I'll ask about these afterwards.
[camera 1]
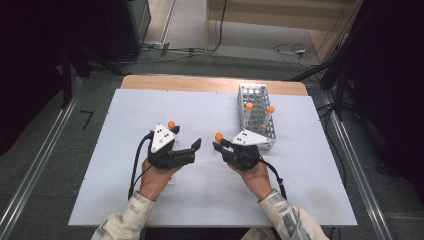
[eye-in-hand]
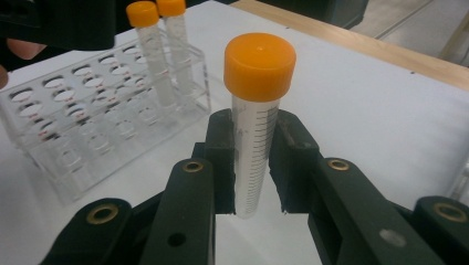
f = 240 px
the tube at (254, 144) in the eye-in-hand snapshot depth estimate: 8.2 cm
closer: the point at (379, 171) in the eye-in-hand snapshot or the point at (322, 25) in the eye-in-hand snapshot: the point at (379, 171) in the eye-in-hand snapshot
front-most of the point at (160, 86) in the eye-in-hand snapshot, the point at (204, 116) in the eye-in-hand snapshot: the point at (160, 86) in the eye-in-hand snapshot
